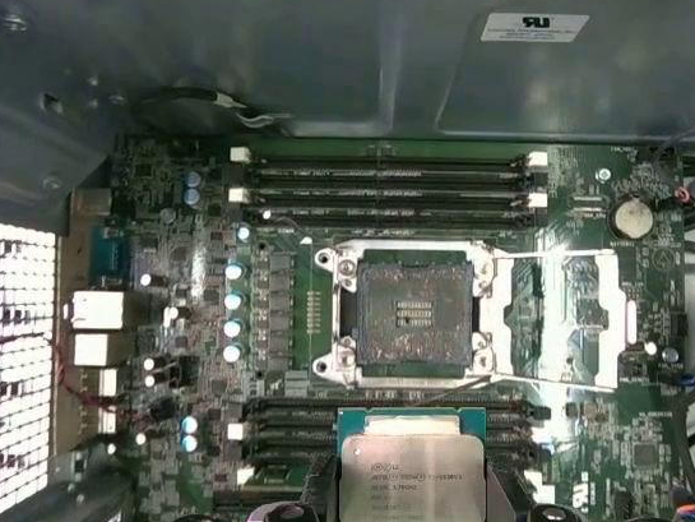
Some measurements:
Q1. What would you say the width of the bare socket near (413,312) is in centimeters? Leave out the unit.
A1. 8.6

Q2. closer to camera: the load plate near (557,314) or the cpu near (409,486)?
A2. cpu

